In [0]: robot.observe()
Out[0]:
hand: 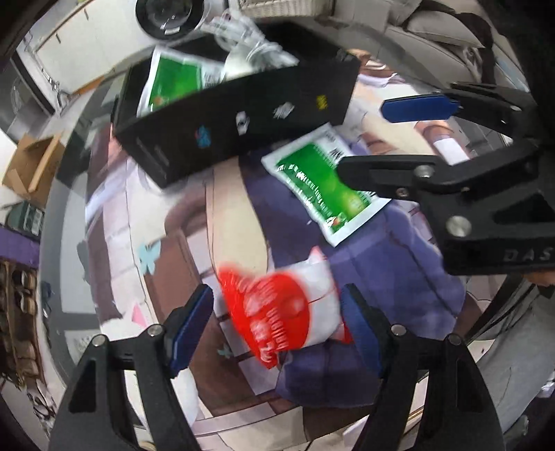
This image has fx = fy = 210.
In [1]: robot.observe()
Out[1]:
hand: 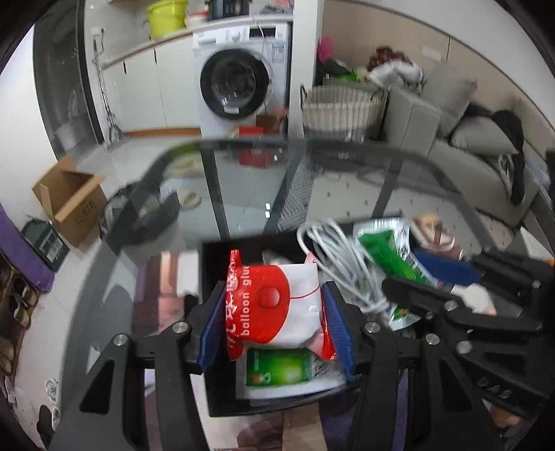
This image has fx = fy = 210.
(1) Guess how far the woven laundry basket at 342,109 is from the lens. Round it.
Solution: approx. 82 centimeters
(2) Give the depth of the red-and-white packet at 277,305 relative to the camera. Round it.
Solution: approx. 10 centimeters
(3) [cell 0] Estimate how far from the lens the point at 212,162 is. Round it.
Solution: approx. 15 centimeters
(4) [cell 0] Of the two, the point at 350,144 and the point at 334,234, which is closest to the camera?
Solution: the point at 334,234
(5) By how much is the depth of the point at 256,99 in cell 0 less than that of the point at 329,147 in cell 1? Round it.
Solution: 32 centimeters
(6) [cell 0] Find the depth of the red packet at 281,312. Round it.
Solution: approx. 10 centimeters
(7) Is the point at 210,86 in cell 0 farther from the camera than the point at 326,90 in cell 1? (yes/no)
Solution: no
